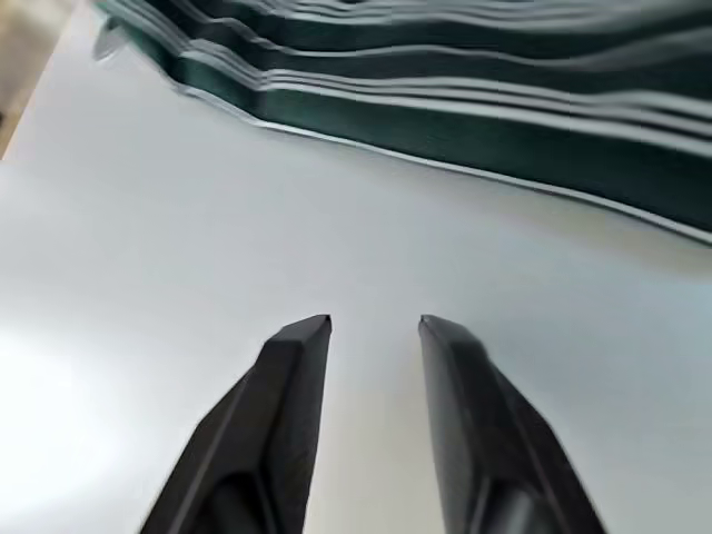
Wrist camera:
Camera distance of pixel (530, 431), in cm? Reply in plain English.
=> The distance from the camera to pixel (530, 431) is 6.1 cm.
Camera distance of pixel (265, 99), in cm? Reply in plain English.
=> The distance from the camera to pixel (265, 99) is 16.9 cm.
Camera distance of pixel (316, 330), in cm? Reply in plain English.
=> The distance from the camera to pixel (316, 330) is 7.8 cm.
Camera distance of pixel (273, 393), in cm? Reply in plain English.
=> The distance from the camera to pixel (273, 393) is 6.2 cm.
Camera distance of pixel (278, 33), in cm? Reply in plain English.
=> The distance from the camera to pixel (278, 33) is 17.3 cm.
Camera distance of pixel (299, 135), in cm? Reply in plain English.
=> The distance from the camera to pixel (299, 135) is 15.7 cm.
